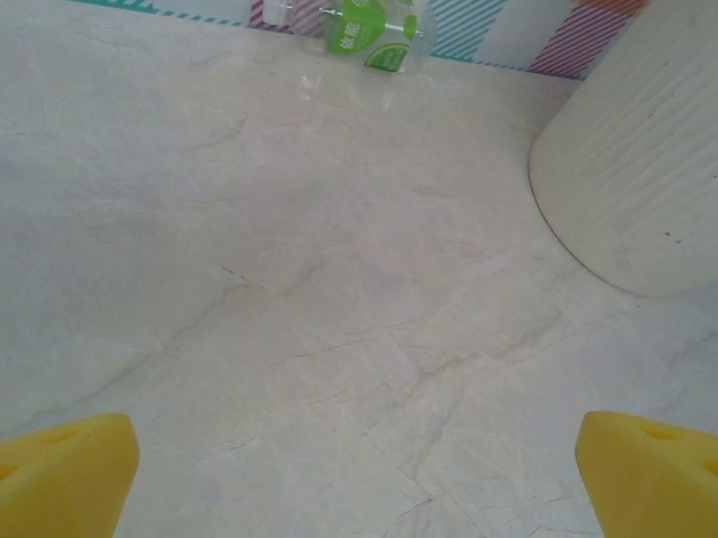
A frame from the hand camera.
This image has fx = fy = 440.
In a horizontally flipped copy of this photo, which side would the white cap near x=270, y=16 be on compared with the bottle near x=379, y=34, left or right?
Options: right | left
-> right
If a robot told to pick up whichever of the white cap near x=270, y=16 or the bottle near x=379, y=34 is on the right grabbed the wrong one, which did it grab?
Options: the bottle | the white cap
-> the white cap
